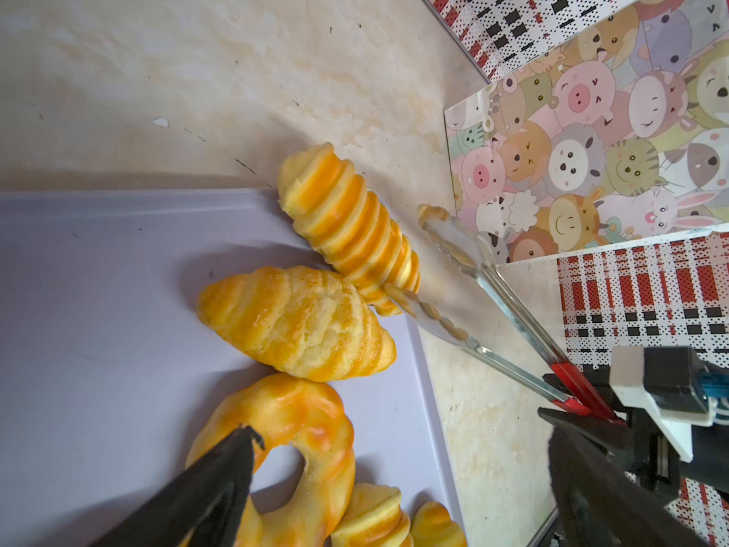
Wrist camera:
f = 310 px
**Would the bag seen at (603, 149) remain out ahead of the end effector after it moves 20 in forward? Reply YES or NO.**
NO

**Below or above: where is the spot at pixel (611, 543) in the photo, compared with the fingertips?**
below

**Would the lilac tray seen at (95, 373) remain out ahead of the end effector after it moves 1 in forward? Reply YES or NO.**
YES

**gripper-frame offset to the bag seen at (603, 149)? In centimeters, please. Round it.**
right by 20, up by 5, forward by 26

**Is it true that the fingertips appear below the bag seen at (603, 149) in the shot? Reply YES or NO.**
YES

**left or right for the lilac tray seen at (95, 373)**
left

